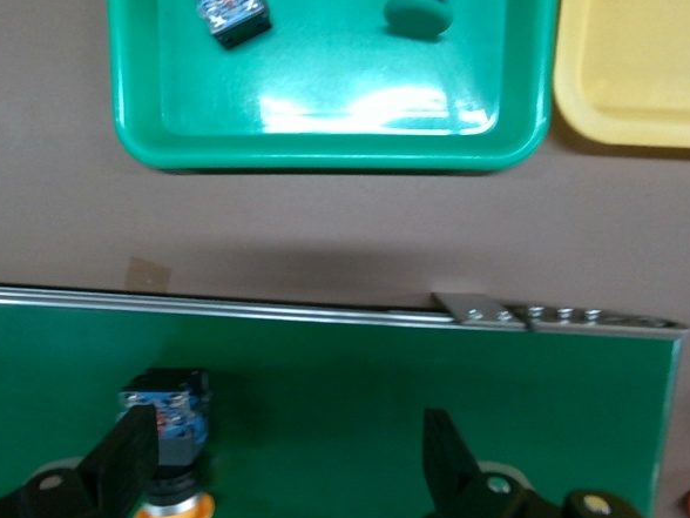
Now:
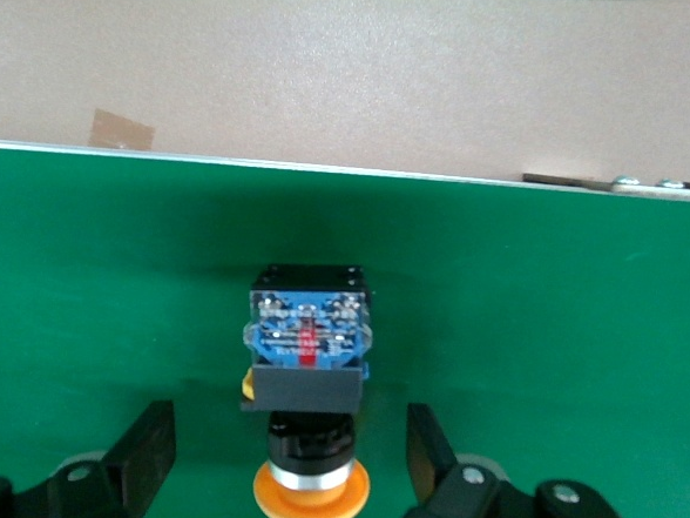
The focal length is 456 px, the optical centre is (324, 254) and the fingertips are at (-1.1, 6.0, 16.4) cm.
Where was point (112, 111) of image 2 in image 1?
[142, 257]
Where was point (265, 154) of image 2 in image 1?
[242, 286]
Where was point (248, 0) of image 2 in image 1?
[234, 184]
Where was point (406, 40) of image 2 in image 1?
[344, 207]
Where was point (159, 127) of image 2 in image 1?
[175, 268]
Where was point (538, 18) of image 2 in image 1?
[434, 190]
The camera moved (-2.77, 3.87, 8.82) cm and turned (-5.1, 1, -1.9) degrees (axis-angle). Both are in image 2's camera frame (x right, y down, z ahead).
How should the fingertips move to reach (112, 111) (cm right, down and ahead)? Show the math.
Match in image 1: (142, 257)
Lens distortion: small
Corrected for the turn = (142, 257) rotated by (5.1, -1, 1.9) degrees = (133, 210)
Shift in y = 210 - 111 = 99 px
Pixels from centre = 210 - 254 = -44 px
Depth = (focal length * move down - pixels from centre * move ahead) / shift = (456 * 3.87 - (-44) * 8.82) / 99 = (1764.72 - (-388.08)) / 99 = 2152.8 / 99 = 21.7 cm
Right of the camera = (x - centre x) * depth / focal length = (112 - 324) * 21.7 / 456 = -10.1 cm
Down from the camera = (y - centre y) * depth / focal length = (111 - 254) * 21.7 / 456 = -6.8 cm
From the fingertips = (right, down, depth) - fingertips = (-10.1, -6.8, 21.7) - (-1.1, 6.0, 16.4) = (-9.0, -12.8, 5.3) cm
If I closed now, would that point be between the fingertips? no
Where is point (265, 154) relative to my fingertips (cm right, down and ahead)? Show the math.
Match in image 1: (242, 286)
Lens distortion: small
Corrected for the turn = (242, 286) rotated by (5.1, -1, 1.9) degrees = (234, 243)
Shift in y = 243 - 154 = 89 px
Pixels from centre = 243 - 254 = -11 px
Depth = (focal length * move down - pixels from centre * move ahead) / shift = (456 * 3.87 - (-11) * 8.82) / 89 = (1764.72 - (-97.02)) / 89 = 1861.74 / 89 = 20.9 cm
Right of the camera = (x - centre x) * depth / focal length = (265 - 324) * 20.9 / 456 = -2.7 cm
Down from the camera = (y - centre y) * depth / focal length = (154 - 254) * 20.9 / 456 = -4.6 cm
From the fingertips = (right, down, depth) - fingertips = (-2.7, -4.6, 20.9) - (-1.1, 6.0, 16.4) = (-1.6, -10.6, 4.5) cm
If I closed now, would that point be between the fingertips? no
